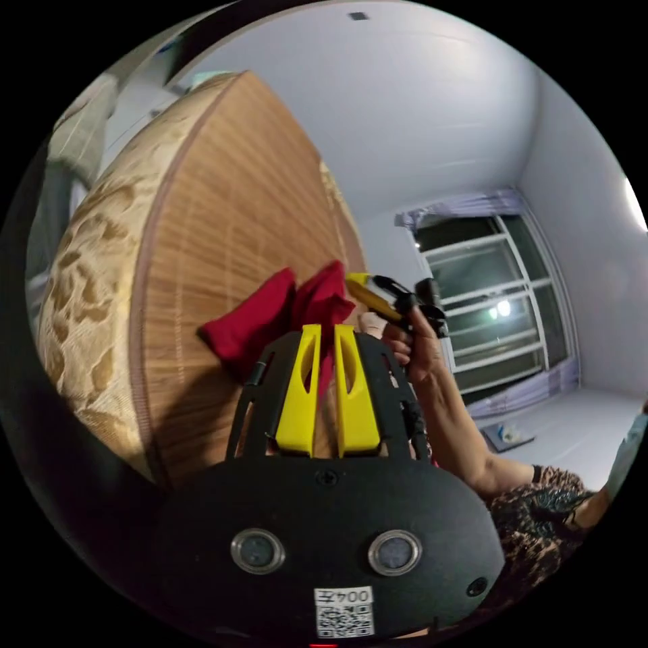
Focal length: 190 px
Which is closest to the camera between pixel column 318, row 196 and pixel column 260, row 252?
pixel column 260, row 252
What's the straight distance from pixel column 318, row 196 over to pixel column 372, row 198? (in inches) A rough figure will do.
105
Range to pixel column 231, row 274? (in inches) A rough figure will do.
13
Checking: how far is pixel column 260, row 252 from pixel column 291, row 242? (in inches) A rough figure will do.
8
